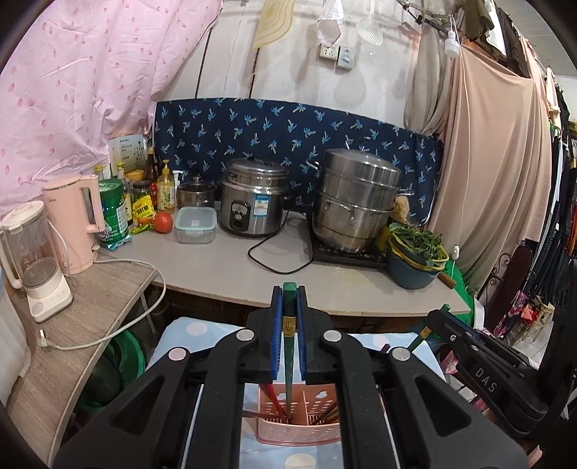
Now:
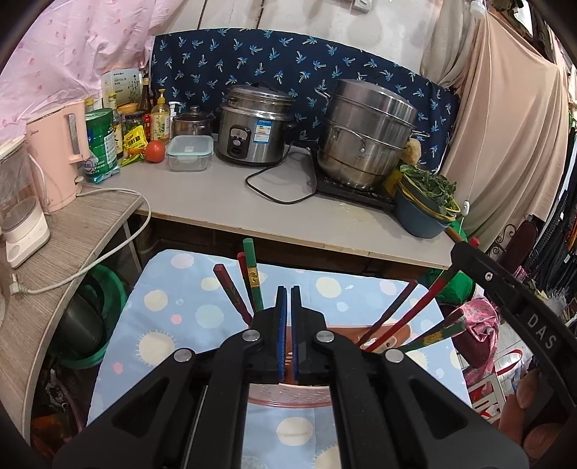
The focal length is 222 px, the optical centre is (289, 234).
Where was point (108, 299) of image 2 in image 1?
[124, 355]
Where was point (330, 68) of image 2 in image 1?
[319, 134]
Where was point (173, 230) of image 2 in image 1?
[183, 297]
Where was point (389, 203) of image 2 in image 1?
[381, 262]
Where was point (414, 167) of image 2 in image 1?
[402, 224]
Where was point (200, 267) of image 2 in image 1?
[213, 334]
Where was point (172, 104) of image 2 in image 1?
[176, 173]
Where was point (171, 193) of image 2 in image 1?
[181, 266]
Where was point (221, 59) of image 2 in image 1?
[219, 130]
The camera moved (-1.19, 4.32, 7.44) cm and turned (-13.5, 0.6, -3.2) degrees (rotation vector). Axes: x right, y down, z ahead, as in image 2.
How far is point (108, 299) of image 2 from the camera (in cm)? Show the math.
In image 1: (124, 355)
Lens distortion: too large to triangulate
Depth by eye ~ 45.6 cm
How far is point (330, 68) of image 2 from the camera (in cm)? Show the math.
In image 1: (319, 134)
Lens distortion: too large to triangulate
Depth by eye ~ 70.5 cm
